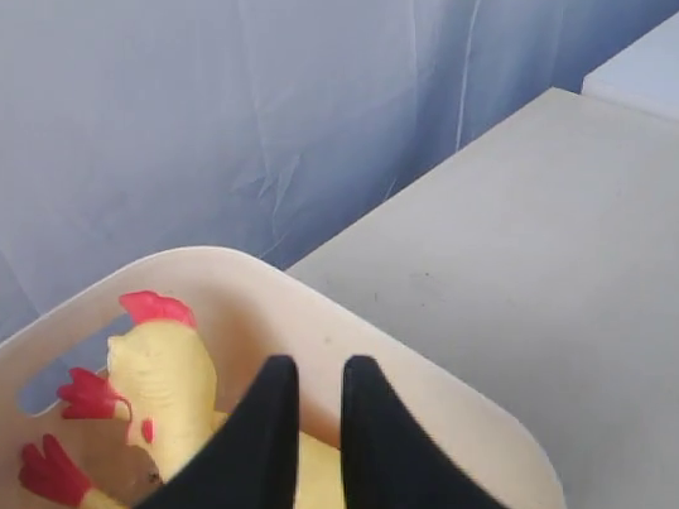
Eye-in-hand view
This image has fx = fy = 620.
Q: Taking depth into account, what's the distance between point (197, 315) and point (234, 155)? A rough figure will do.
A: 10 inches
Q: Report the depth value at point (197, 315). A rough figure will do.
A: 14 inches
Q: Is the distance from the camera to point (359, 15) greater than the distance to point (148, 475)? Reply YES or NO.
A: YES
Q: What depth does the camera see point (234, 155) at? A rough figure will do.
A: 22 inches
Q: What's the range from the camera to point (298, 67)? A rough figure will do.
A: 22 inches
Q: Which lies at a shorter distance from the camera: point (625, 480) or point (555, 47)?
A: Point (625, 480)
